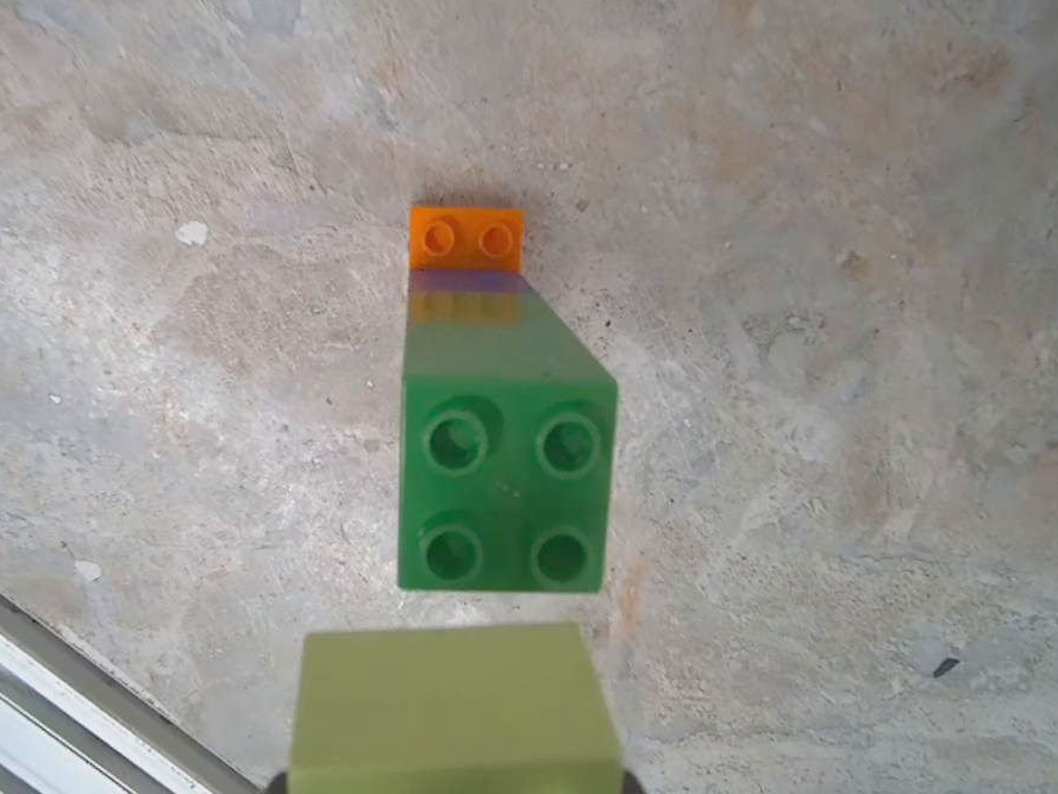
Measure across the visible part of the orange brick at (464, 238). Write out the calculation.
Physical size: about 3.3 cm
Edge pixels: (409, 236), (522, 241)
Size in the image = sqrt((522 - 409)^2 + (241 - 236)^2) = 113 px
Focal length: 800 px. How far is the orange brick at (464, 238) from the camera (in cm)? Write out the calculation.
Depth = focal length * physical size / size in the image = 800 * 3.3 / 113 = 23.4 cm
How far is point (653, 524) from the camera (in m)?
0.27
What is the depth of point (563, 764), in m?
0.07
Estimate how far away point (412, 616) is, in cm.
27.3
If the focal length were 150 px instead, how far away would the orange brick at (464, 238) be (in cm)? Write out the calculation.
Depth = focal length * physical size / size in the image = 150 * 3.3 / 113 = 4.4 cm
